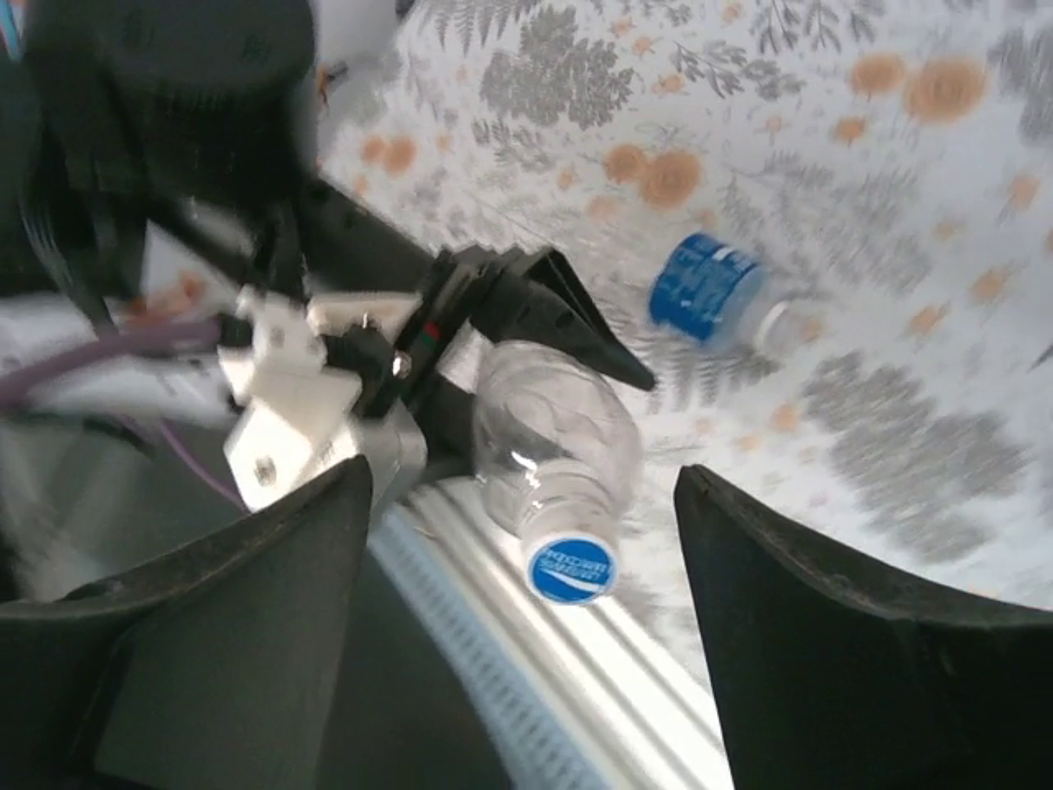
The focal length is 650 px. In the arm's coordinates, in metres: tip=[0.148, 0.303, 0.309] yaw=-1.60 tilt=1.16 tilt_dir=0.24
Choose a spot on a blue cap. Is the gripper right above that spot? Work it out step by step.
Blue cap: pixel (570, 568)
Spot straight below the gripper: (784, 512)
Offset right in the image ≈ -0.013 m
Offset up in the image ≈ -0.023 m
Image right, in the arm's axes = (cos(yaw), sin(yaw)) = (cos(-1.60), sin(-1.60)) = (-0.029, -1.000)
Image up, in the arm's axes = (-sin(yaw), cos(yaw)) = (1.000, -0.029)
Move = offset right · image right + offset up · image up = -0.013 · (-0.029, -1.000) + (-0.023) · (1.000, -0.029) = (-0.023, 0.014) m
Goal = tip + move = (0.148, 0.303) + (-0.023, 0.014) = (0.125, 0.317) m
Length of the move = √((-0.023)² + 0.014²) = 0.027 m
Lined up (within 0.02 m)? 0.027 ≥ 0.02, so no
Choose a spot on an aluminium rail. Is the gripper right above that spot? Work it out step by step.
Aluminium rail: pixel (543, 690)
Spot straight below the gripper: (784, 512)
Offset right in the image ≈ -0.171 m
Offset up in the image ≈ -0.123 m
Image right, in the arm's axes = (cos(yaw), sin(yaw)) = (cos(-1.60), sin(-1.60)) = (-0.029, -1.000)
Image up, in the arm's axes = (-sin(yaw), cos(yaw)) = (1.000, -0.029)
Move = offset right · image right + offset up · image up = -0.171 · (-0.029, -1.000) + (-0.123) · (1.000, -0.029) = (-0.118, 0.175) m
Goal = tip + move = (0.148, 0.303) + (-0.118, 0.175) = (0.030, 0.478) m
Length of the move = √((-0.118)² + 0.175²) = 0.211 m
Lined up (within 0.02 m)? 0.211 ≥ 0.02, so no
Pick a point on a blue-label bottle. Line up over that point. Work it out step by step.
Blue-label bottle: pixel (711, 290)
Spot straight below the gripper: (784, 512)
Offset right in the image ≈ -0.020 m
Offset up in the image ≈ 0.126 m
Image right, in the arm's axes = (cos(yaw), sin(yaw)) = (cos(-1.60), sin(-1.60)) = (-0.029, -1.000)
Image up, in the arm's axes = (-sin(yaw), cos(yaw)) = (1.000, -0.029)
Move = offset right · image right + offset up · image up = -0.020 · (-0.029, -1.000) + 0.126 · (1.000, -0.029) = (0.127, 0.016) m
Goal = tip + move = (0.148, 0.303) + (0.127, 0.016) = (0.275, 0.319) m
Length of the move = √(0.127² + 0.016²) = 0.128 m
Lined up already (within 0.02 m)? 0.128 ≥ 0.02, so no
